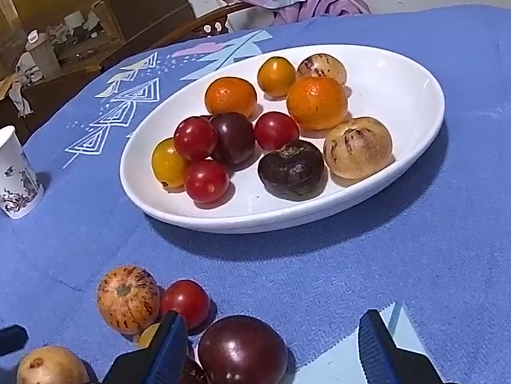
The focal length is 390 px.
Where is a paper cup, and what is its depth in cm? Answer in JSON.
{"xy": [0, 167], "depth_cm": 31.9}
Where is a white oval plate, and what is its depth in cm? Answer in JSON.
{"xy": [392, 90], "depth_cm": 30.9}
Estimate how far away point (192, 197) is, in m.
0.258
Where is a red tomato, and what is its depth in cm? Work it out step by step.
Pixel: (277, 130)
Edge pixels: (255, 139), (293, 120)
Apparent size = √((293 − 255)² + (139 − 120)²) = 42 px
Actual size ≈ 3.0 cm
Depth = focal length × actual size / apparent size = 390 × 3.0 / 42 = 27.9 cm
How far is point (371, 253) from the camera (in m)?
0.216
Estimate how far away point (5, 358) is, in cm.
22.6
